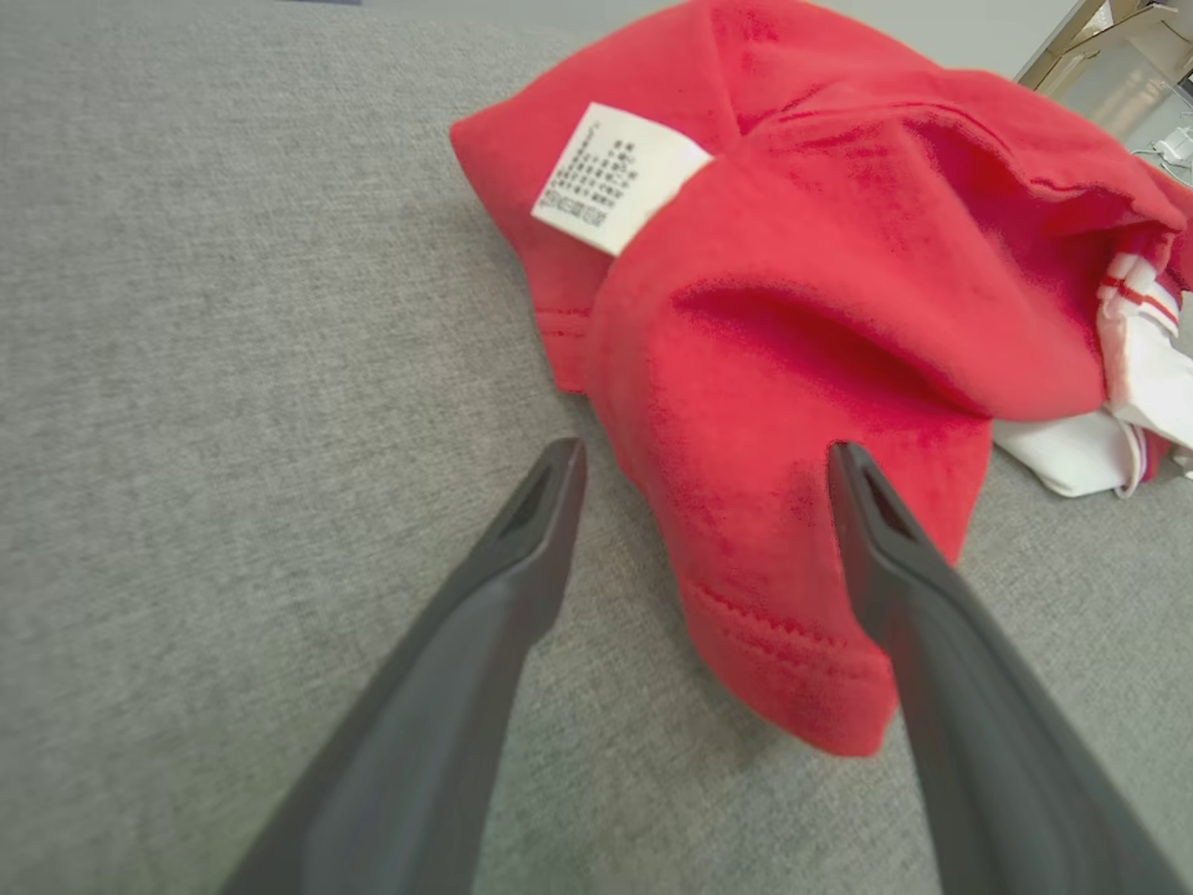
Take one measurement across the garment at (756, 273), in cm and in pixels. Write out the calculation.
True size ≈ 12.5 cm
Edges: (526, 88), (987, 459)
Size in the image = √((987 − 526)² + (459 − 88)²) = 592 px
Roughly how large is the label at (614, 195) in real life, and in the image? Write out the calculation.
True size ≈ 2.6 cm
Edges: (589, 244), (654, 122)
Size in the image = √((654 − 589)² + (244 − 122)²) = 138 px
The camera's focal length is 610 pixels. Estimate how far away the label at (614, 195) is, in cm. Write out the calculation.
Depth = focal length × true size ÷ size in the image = 610 × 2.6 ÷ 138 = 11.5 cm
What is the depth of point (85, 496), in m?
0.096
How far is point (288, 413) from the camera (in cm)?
11.6
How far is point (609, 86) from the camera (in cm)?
12.4
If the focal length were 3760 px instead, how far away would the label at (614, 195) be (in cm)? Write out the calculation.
Depth = focal length × true size ÷ size in the image = 3760 × 2.6 ÷ 138 = 70.8 cm
